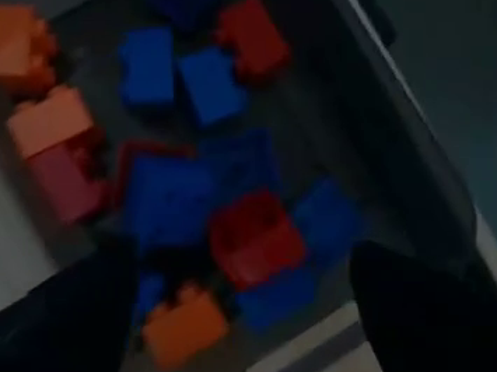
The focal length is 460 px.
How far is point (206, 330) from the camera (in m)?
0.186
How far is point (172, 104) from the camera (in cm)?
20.0
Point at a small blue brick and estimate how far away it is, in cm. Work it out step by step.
Pixel: (219, 98)
Endpoints: (201, 50), (225, 118)
Span in pixels = √((225 - 201)² + (118 - 50)²) = 72 px
True span ≈ 3.2 cm
Distance from the camera = focal length × true span / span in pixels = 460 × 3.2 / 72 = 20.4 cm
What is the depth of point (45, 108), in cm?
19.1
